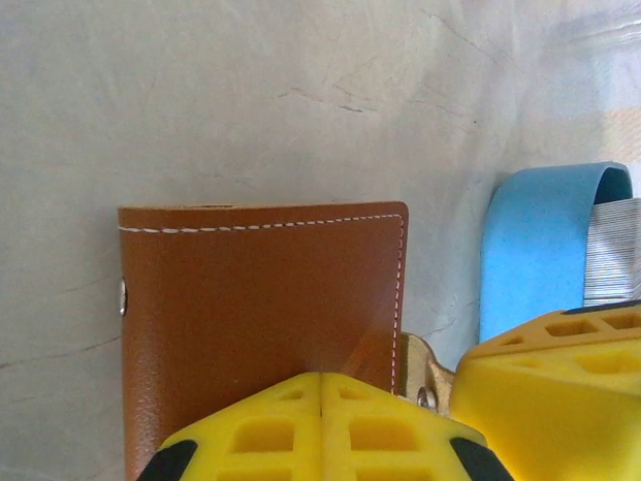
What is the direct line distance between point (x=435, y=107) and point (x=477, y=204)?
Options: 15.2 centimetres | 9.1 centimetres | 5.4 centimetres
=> 5.4 centimetres
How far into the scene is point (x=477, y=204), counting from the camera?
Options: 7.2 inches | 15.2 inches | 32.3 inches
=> 7.2 inches
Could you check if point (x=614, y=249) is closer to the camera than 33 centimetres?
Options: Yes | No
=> Yes
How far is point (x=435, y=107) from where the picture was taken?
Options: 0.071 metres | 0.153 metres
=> 0.153 metres
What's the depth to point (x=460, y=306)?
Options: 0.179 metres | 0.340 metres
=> 0.179 metres
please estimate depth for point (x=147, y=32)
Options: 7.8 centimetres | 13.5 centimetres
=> 7.8 centimetres
